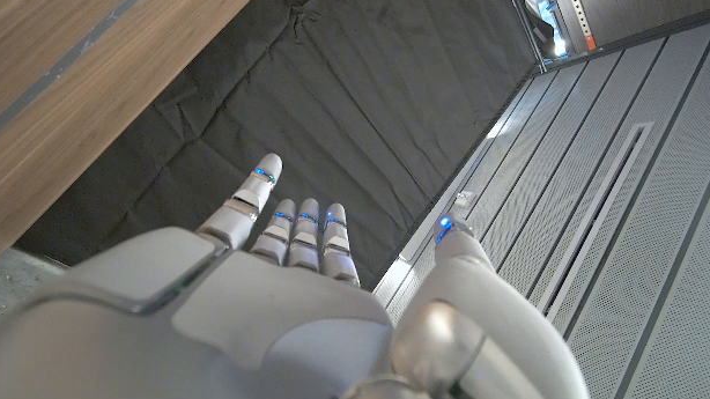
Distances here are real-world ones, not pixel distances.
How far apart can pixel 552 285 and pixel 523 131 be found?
4.071ft

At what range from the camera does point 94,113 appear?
38.5 cm

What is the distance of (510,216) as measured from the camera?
167.1 centimetres

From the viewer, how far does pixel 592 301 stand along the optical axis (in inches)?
43.77

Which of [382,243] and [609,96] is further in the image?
[609,96]

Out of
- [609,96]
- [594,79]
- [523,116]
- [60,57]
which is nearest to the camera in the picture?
[60,57]

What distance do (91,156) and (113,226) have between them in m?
0.192

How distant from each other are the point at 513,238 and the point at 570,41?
1578 mm

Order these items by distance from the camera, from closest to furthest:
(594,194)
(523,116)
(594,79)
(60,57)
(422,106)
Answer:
(60,57) → (422,106) → (594,194) → (594,79) → (523,116)

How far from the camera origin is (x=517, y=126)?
212.2 centimetres

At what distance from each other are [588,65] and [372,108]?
2.128 meters

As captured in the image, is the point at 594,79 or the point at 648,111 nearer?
the point at 648,111

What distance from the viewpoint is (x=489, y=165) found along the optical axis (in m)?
2.086

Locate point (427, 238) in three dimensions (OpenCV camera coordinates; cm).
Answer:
(57.3, 29.1, 203.3)

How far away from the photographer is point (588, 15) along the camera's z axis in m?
1.820

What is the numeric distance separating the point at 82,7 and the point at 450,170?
3.459ft

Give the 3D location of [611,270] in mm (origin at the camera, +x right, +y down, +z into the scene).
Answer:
(1130, 289, 1132)

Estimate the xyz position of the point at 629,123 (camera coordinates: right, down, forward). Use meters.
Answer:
(1.556, -0.398, 1.471)

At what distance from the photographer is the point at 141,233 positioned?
0.618 meters

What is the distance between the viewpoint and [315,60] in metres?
0.740

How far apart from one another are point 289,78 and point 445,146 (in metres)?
0.646

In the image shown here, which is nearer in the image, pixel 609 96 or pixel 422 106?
pixel 422 106

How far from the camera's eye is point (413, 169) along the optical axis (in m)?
0.988
